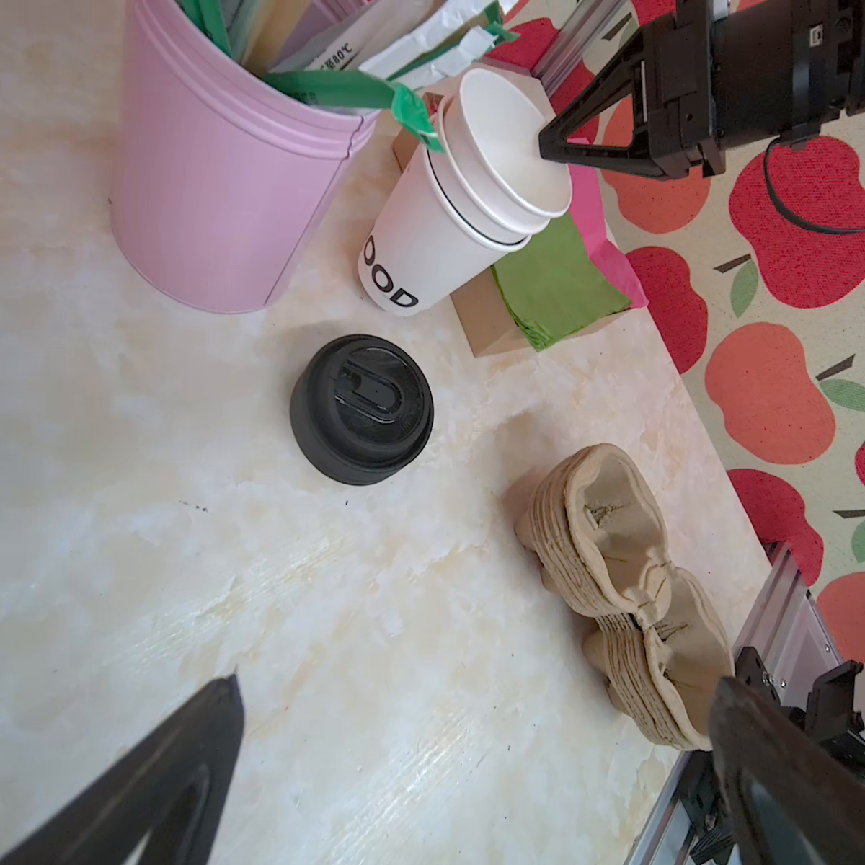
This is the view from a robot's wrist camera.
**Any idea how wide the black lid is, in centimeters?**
9.0 centimeters

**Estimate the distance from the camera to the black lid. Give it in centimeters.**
29.9 centimeters

